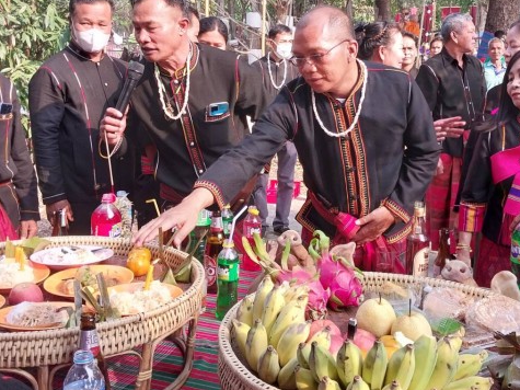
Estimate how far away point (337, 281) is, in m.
2.00
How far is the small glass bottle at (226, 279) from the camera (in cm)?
217.0
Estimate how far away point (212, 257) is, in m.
2.51
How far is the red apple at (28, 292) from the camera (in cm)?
196.4
